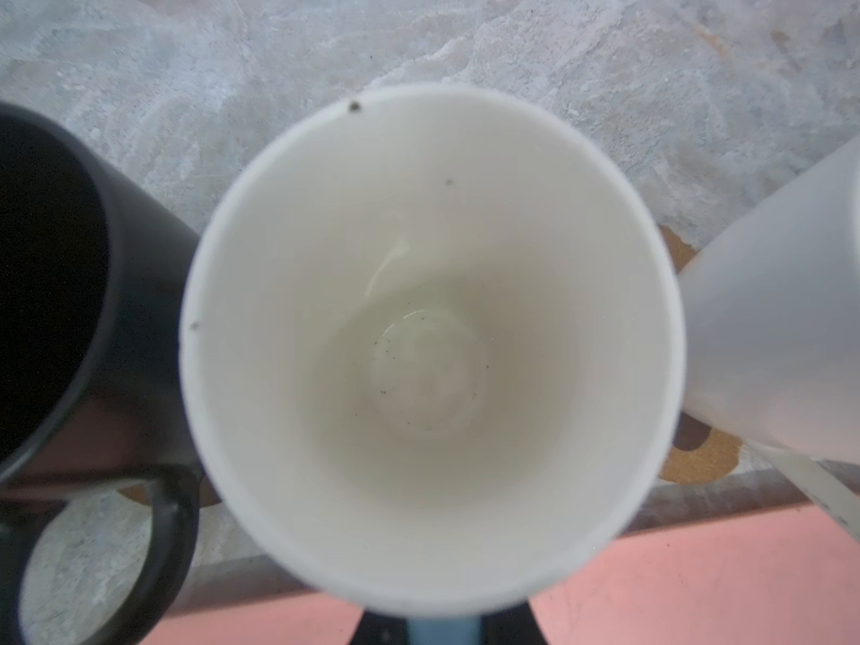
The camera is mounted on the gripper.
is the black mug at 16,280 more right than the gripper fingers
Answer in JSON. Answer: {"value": false}
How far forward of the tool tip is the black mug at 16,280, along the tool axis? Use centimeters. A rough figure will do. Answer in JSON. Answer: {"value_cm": 4}
